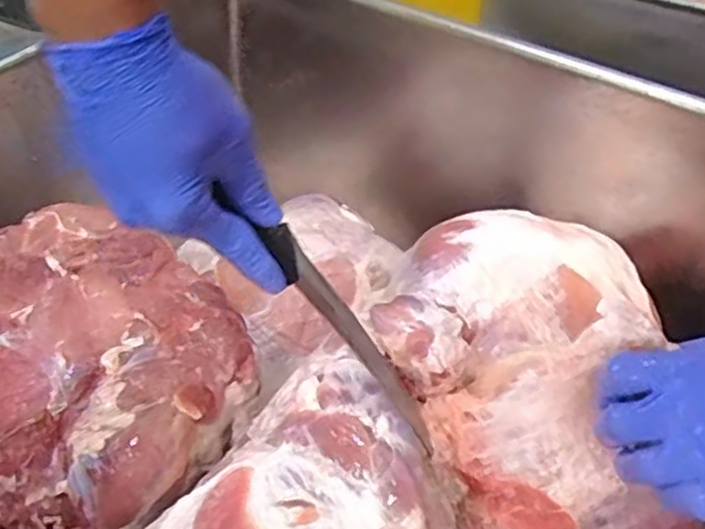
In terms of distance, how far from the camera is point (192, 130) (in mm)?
339

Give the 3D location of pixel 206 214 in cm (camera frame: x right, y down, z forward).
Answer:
(-7.4, -2.5, 35.8)

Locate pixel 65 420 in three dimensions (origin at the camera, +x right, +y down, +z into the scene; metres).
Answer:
(-0.218, 0.119, 0.534)

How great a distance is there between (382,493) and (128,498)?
0.628 feet

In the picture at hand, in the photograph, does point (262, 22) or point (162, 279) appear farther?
point (262, 22)

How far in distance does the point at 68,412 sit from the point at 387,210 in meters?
0.549

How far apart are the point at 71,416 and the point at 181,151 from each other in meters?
0.292

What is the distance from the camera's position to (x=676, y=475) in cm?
39.6

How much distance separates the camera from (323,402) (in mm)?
498

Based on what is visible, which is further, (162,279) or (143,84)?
(162,279)

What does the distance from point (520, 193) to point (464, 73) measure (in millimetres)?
177

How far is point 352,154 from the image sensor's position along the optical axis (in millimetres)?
994

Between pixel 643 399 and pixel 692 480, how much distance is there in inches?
1.83

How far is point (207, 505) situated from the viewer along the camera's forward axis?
1.522 feet

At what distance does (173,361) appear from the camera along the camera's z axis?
58.1 centimetres

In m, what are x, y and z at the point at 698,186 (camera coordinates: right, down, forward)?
(0.330, -0.075, 0.722)

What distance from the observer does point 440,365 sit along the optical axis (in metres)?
0.516

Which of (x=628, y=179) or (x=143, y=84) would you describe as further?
(x=628, y=179)

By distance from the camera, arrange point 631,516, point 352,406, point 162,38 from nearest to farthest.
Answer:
point 162,38
point 631,516
point 352,406

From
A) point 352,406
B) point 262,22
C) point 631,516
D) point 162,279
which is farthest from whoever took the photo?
point 262,22

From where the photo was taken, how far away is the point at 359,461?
47.5cm

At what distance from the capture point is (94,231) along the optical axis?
0.660 meters

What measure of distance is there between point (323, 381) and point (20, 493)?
231 millimetres
